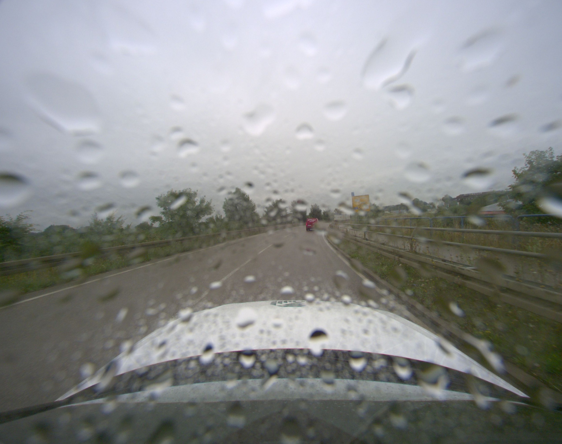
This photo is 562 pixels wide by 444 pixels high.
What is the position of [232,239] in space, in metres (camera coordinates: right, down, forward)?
(-4.70, 1.64, 18.84)

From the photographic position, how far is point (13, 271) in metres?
4.95

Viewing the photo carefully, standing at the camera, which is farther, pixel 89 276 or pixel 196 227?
pixel 196 227

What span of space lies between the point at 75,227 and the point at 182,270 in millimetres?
7193

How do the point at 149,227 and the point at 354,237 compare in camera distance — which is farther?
the point at 149,227

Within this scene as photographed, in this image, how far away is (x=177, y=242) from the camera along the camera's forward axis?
11238 millimetres

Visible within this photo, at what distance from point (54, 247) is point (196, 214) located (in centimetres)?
1100

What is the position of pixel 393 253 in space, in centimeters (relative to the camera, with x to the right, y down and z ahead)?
(287, 87, 556)

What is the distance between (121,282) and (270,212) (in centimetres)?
4461

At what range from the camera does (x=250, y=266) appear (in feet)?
23.6

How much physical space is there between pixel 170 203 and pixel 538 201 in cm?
2402

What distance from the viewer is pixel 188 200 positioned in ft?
59.2

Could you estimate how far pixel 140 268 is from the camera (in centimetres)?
708

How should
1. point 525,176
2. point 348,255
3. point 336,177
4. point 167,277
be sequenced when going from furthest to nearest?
point 336,177, point 525,176, point 348,255, point 167,277

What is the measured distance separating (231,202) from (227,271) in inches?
1019

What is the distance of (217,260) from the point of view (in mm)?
8393

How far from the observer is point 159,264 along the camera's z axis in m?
7.81

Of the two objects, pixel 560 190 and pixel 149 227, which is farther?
pixel 149 227

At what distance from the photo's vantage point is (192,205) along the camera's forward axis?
18198 millimetres

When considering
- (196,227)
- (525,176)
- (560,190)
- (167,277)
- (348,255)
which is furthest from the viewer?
(196,227)

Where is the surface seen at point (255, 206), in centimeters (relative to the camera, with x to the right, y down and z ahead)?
(-460, -229, 3349)

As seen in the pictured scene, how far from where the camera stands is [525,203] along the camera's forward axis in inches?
476

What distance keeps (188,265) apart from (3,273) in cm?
412
